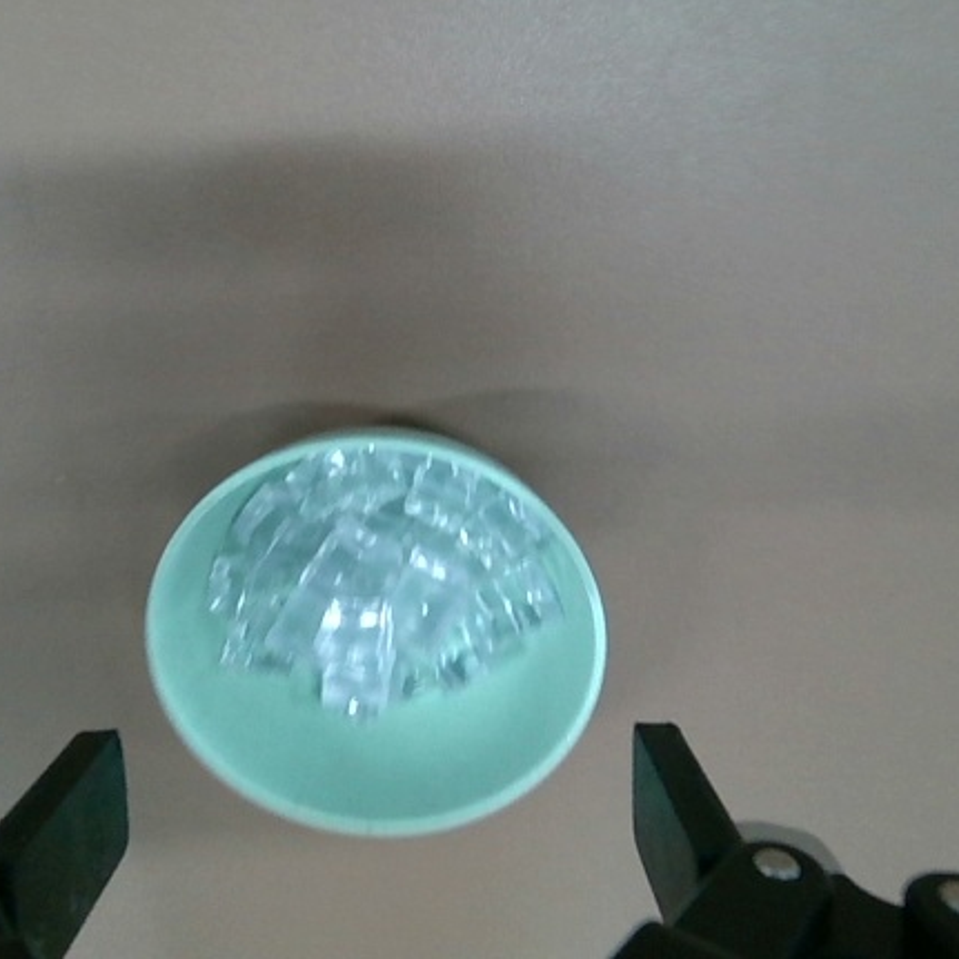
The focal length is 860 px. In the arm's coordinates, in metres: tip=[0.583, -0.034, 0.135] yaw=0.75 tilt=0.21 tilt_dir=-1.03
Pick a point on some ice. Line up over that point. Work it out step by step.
Ice: pixel (377, 581)
Where the gripper would land: (412, 515)
Error right in the picture ≈ -0.012 m
Error up in the picture ≈ -0.024 m
Picture right, in the arm's axes = (cos(yaw), sin(yaw)) = (cos(0.75), sin(0.75)) = (0.732, 0.682)
Picture up, in the arm's axes = (-sin(yaw), cos(yaw)) = (-0.682, 0.732)
Move = error right · picture right + error up · picture up = -0.012 · (0.732, 0.682) + (-0.024) · (-0.682, 0.732) = (0.008, -0.026) m
Target = tip + move = (0.583, -0.034) + (0.008, -0.026) = (0.591, -0.060) m
Distance to move = √(0.008² + (-0.026)²) = 0.027 m
Lined up to begin with (within 0.02 m)? 0.027 ≥ 0.02, so no
